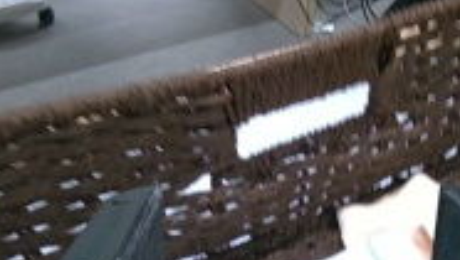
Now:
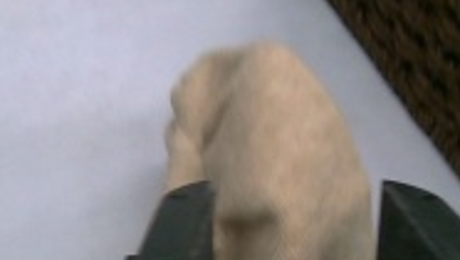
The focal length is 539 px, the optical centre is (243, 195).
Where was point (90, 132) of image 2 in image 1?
out of view
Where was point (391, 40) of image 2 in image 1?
out of view
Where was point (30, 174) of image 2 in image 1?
out of view
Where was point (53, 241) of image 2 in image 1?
out of view
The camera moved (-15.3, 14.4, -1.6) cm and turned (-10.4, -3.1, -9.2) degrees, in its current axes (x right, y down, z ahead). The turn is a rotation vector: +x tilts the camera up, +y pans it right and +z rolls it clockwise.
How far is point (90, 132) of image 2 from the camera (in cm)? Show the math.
In image 1: out of view, so can't triangulate
Depth ≈ 19.3 cm
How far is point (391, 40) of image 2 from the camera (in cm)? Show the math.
In image 1: out of view, so can't triangulate
Depth ≈ 21.0 cm
